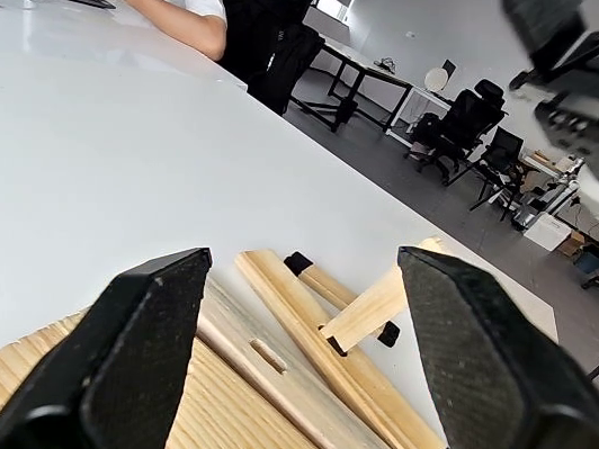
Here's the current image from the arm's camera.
The estimated depth of point column 3, row 156 from the camera is 30 cm.
As far as I can tell, point column 166, row 315 is 7 cm from the camera.
The camera depth at point column 581, row 151 is 16 cm.
Checking point column 47, row 154 against point column 27, row 194, the farther from the camera turns out to be point column 47, row 154.
Of point column 472, row 335 and point column 296, row 197, the more remote from the camera is point column 296, row 197.
